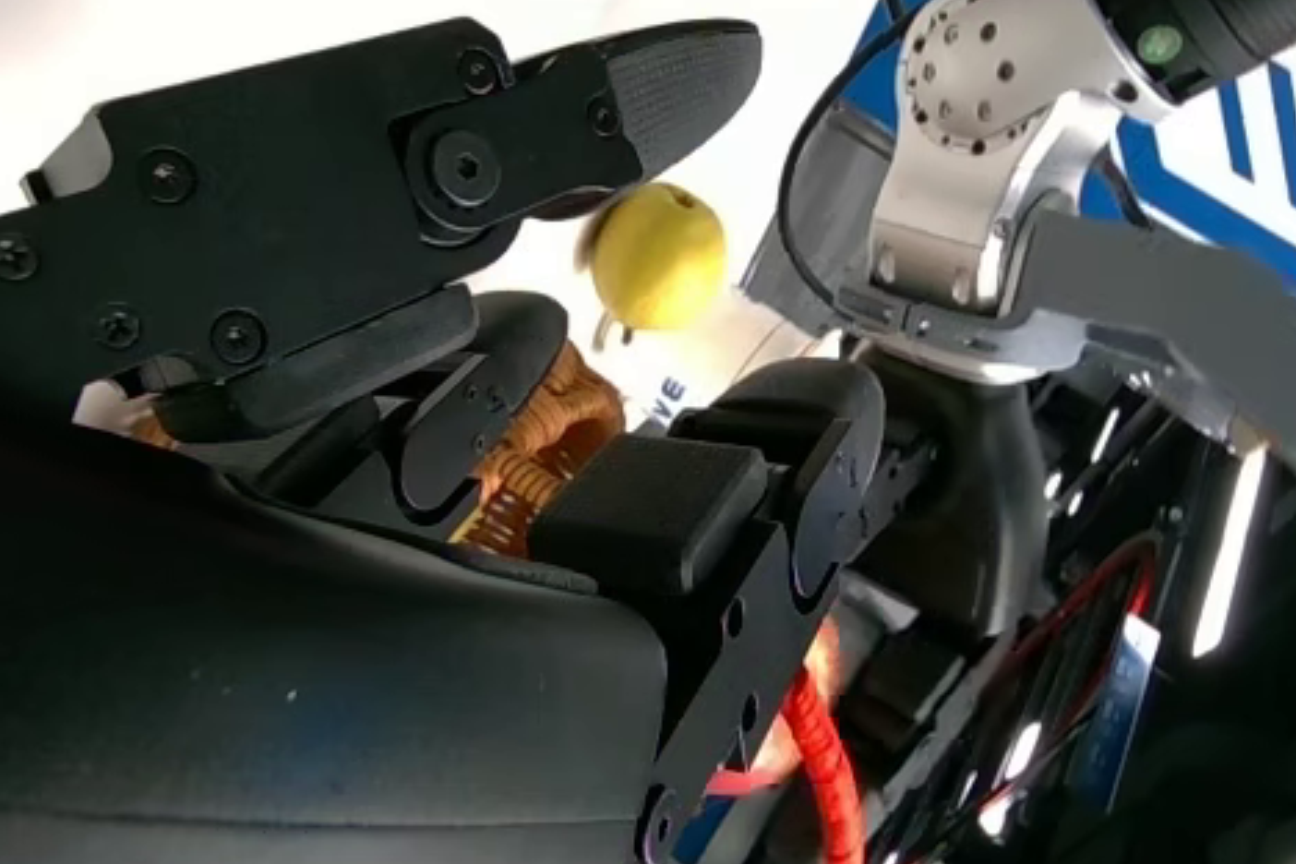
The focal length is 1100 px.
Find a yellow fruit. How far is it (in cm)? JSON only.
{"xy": [657, 258], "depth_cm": 47.0}
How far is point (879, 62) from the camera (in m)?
1.30
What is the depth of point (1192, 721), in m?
4.61
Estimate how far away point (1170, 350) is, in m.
0.30
